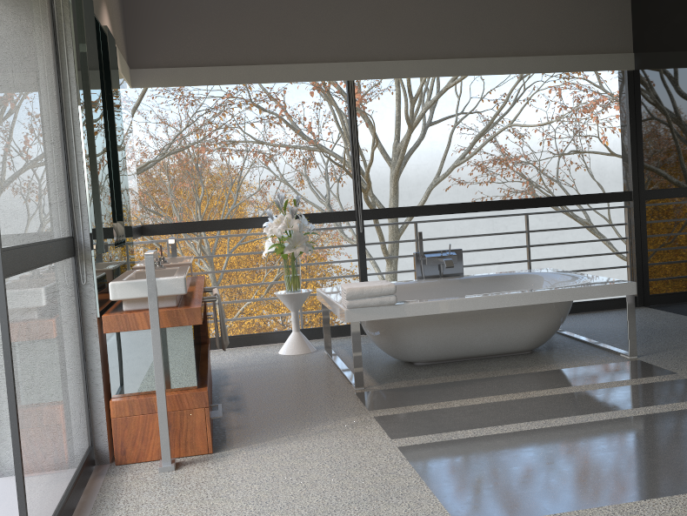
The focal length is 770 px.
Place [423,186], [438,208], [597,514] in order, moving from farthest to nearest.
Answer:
1. [423,186]
2. [438,208]
3. [597,514]

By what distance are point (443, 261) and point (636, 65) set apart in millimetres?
2736

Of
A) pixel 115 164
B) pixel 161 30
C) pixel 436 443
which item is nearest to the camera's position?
pixel 436 443

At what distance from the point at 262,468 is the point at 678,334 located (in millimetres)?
3677

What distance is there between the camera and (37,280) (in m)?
3.87

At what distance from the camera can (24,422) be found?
12.0 ft

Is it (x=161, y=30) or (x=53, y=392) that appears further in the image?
(x=161, y=30)

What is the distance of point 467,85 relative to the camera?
28.4 ft

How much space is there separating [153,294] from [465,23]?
14.1 feet

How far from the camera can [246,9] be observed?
635 cm

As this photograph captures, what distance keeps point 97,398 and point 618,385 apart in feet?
9.27

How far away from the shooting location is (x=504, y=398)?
4.29 metres

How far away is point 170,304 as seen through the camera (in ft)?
12.2

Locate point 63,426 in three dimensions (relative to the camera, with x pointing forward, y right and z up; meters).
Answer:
(3.79, -1.36, -0.82)

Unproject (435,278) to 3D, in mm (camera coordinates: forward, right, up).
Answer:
(6088, 727, -165)

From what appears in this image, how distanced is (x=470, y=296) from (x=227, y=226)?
94.9 inches

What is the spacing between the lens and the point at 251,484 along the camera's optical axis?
3.26 m

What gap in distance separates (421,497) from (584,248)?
6431 mm

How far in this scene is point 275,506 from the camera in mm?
2997

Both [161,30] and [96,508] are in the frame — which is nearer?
[96,508]

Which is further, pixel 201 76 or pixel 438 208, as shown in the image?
pixel 438 208

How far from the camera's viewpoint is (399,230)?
808 inches

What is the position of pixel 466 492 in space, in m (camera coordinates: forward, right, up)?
(2.99, 0.48, -0.91)
